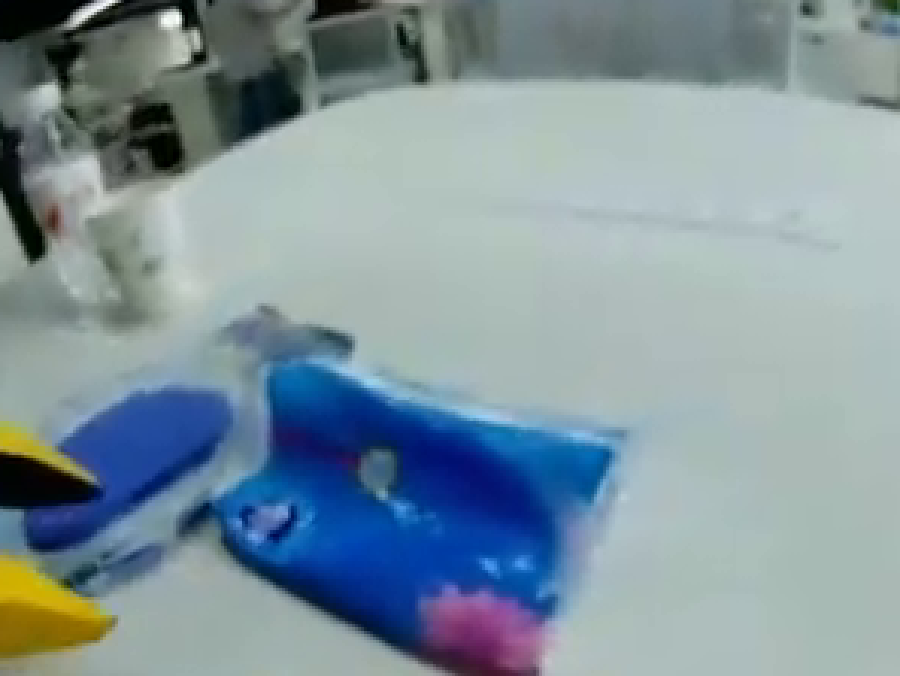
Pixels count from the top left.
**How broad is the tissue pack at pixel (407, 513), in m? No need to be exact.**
0.08 metres

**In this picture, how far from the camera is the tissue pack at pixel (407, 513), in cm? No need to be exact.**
21 centimetres

